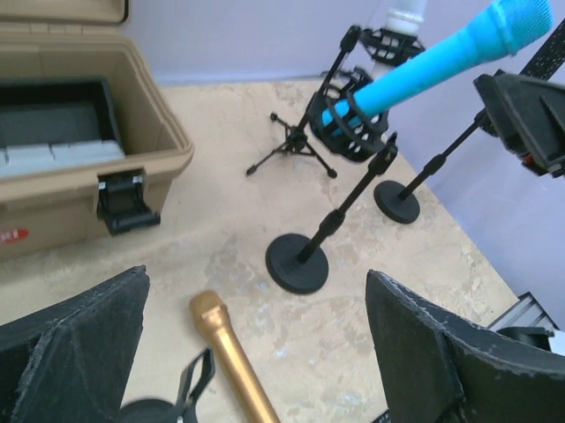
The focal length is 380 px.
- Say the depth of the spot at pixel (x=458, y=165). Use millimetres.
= 871
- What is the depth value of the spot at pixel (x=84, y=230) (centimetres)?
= 48.6
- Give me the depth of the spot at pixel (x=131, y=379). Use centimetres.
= 44.3
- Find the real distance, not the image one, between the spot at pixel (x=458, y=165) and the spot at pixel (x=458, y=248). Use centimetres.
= 19.6
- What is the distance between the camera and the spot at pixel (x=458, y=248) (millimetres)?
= 820
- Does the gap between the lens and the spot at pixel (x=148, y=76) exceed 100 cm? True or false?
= false
